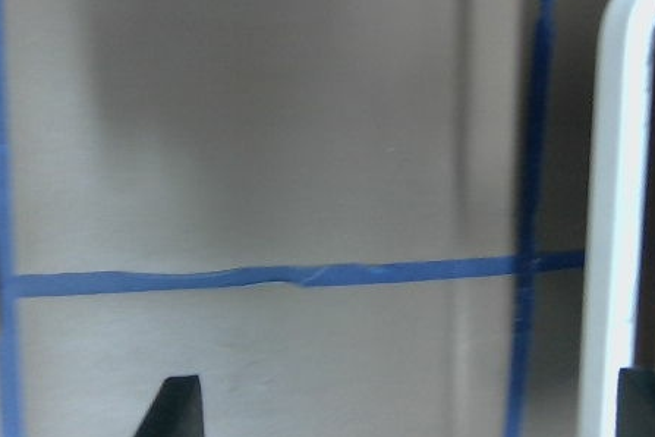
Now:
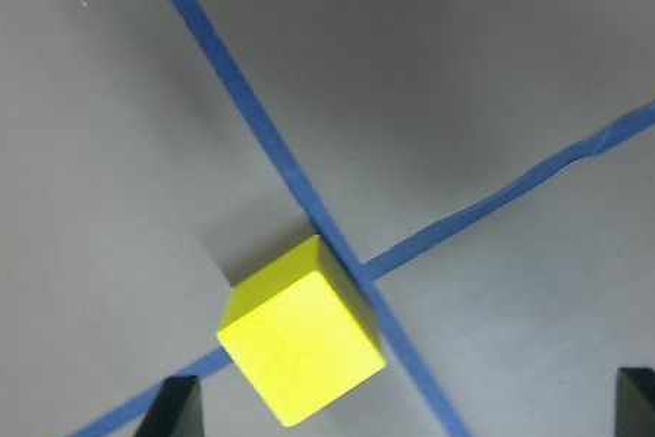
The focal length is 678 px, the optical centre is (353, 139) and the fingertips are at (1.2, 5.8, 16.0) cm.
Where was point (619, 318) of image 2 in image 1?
out of view
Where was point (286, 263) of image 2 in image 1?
out of view
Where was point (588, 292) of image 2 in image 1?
[222, 407]
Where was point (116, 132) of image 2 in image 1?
out of view
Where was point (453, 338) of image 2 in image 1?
[68, 391]
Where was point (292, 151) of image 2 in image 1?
[10, 125]
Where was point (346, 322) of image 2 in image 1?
out of view
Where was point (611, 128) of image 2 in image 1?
[327, 269]
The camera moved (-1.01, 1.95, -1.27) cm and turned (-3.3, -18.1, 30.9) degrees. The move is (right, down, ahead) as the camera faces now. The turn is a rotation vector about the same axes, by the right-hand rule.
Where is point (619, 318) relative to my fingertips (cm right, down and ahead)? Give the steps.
In image 1: out of view, so can't triangulate
Depth: about 32.5 cm
Right of the camera = (x - centre x) * depth / focal length = (619 - 353) * 32.5 / 678 = 12.8 cm
Down from the camera = (y - centre y) * depth / focal length = (318 - 139) * 32.5 / 678 = 8.6 cm
Offset = (right, down, depth) - fingertips = (12.8, 8.6, 32.5) - (1.2, 5.8, 16.0) = (11.6, 2.8, 16.5) cm
Would closing now pinch that exact spot? no
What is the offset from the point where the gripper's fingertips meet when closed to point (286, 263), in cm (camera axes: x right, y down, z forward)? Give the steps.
In image 1: out of view, so can't triangulate
Depth: about 30.5 cm
Right of the camera = (x - centre x) * depth / focal length = (286 - 353) * 30.5 / 678 = -3.0 cm
Down from the camera = (y - centre y) * depth / focal length = (263 - 139) * 30.5 / 678 = 5.6 cm
Offset = (right, down, depth) - fingertips = (-3.0, 5.6, 30.5) - (1.2, 5.8, 16.0) = (-4.2, -0.2, 14.5) cm
Would closing now pinch that exact spot? no
